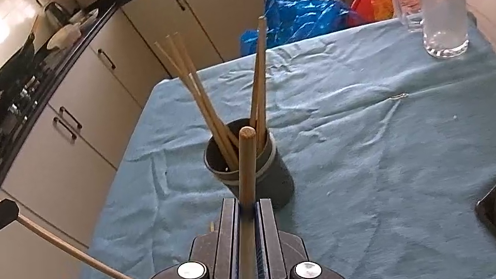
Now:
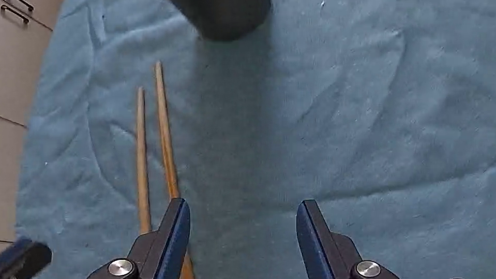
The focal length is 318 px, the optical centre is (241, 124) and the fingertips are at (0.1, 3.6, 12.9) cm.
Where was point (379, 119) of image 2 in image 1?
[356, 271]
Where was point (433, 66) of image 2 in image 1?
[395, 237]
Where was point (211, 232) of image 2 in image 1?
out of view
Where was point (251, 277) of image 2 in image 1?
out of view
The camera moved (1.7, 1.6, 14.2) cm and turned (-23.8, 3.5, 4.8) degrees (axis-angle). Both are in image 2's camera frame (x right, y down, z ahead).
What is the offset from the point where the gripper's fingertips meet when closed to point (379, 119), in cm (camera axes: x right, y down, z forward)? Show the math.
Match in image 1: (356, 271)
Lens distortion: too large to triangulate
Estimated depth ~ 19.9 cm
Right of the camera ~ 9.2 cm
Down from the camera ~ -0.4 cm
Offset = (right, down, depth) - fingertips = (9.2, -0.4, 19.9) - (0.1, 3.6, 12.9) = (9.1, -4.0, 7.0) cm
Between the fingers? no
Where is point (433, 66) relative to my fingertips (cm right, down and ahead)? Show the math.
Match in image 1: (395, 237)
Lens distortion: noticeable, but triangulation still works here
Corrected for the turn = (395, 237) rotated by (23.8, -3.5, -4.8) degrees = (368, 88)
Shift in x = 368 - 433 = -65 px
Pixels from centre = 368 - 241 = 127 px
Depth = (focal length * move right - pixels from centre * move ahead) / shift = (318 * 1.7 - 127 * 14.2) / (-65) = (540.6 - 1803.4) / (-65) = -1262.8 / (-65) = 19.4 cm
Right of the camera ~ 13.6 cm
Down from the camera ~ -4.1 cm
Offset = (right, down, depth) - fingertips = (13.6, -4.1, 19.4) - (0.1, 3.6, 12.9) = (13.5, -7.7, 6.5) cm
Between the fingers? no
